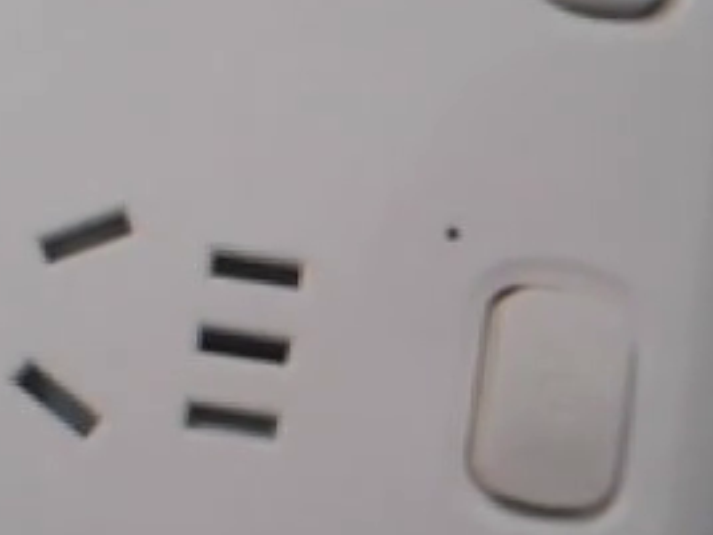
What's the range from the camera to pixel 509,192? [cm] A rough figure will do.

11 centimetres

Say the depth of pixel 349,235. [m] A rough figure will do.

0.10 metres

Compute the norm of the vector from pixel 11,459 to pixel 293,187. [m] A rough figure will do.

0.03 metres

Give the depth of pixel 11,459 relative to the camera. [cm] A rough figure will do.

10 centimetres

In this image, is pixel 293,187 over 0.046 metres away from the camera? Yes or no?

yes

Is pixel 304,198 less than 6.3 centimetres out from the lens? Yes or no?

no

